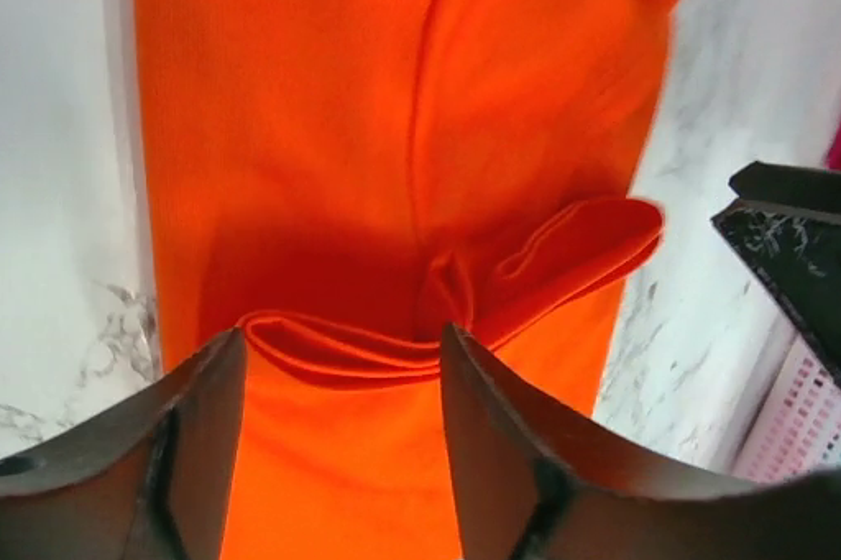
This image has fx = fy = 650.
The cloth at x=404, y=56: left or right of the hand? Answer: Easy: right.
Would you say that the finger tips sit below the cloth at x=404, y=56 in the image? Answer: Yes.
